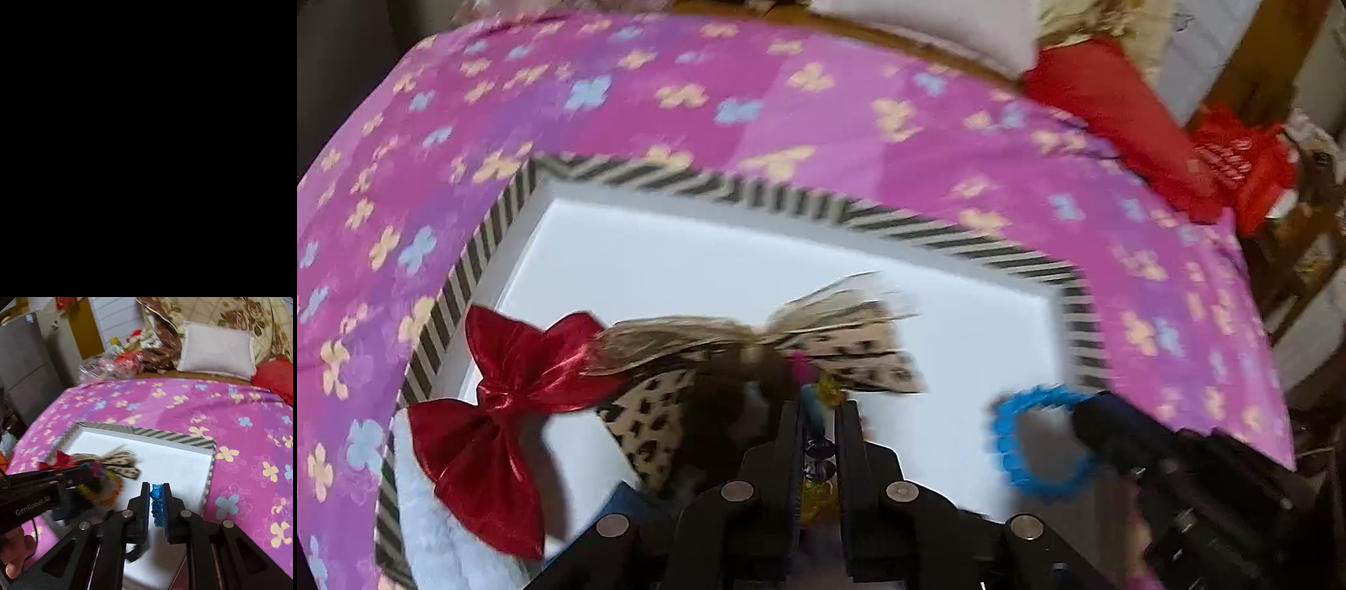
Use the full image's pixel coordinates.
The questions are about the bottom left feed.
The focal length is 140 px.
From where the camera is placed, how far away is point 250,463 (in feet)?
0.596

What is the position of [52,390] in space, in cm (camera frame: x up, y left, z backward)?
(54.4, 95.5, -107.7)

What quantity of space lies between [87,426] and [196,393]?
30.7 cm

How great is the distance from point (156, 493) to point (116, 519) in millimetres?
54

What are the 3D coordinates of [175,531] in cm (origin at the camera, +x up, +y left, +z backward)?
(-4.7, -1.5, -6.1)

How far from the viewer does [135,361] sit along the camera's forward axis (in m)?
0.701

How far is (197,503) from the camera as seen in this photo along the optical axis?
0.538 feet

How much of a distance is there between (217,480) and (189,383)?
0.353 metres

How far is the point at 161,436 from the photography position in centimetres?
23.5

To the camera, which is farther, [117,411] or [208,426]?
[117,411]

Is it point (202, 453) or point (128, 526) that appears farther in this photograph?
point (202, 453)

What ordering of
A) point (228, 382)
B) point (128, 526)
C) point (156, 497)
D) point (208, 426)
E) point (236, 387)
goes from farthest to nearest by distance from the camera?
point (228, 382), point (236, 387), point (208, 426), point (156, 497), point (128, 526)

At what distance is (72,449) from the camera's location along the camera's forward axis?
1.023 feet

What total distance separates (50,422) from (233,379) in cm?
85.0

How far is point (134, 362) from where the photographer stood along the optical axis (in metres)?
0.699

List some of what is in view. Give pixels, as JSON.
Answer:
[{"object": "red frilled cushion", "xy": [289, 386]}, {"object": "bright blue spiky plastic bracelet", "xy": [156, 497]}]

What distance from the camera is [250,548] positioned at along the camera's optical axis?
3.6 cm

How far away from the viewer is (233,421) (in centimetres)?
25.5
